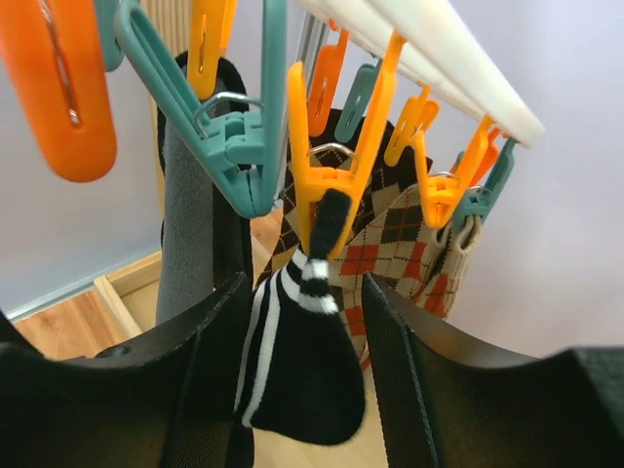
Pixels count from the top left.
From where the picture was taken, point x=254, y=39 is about 551 millimeters away.
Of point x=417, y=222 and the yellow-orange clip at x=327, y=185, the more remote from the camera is point x=417, y=222.
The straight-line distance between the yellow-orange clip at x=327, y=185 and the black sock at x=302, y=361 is 56 millimeters.
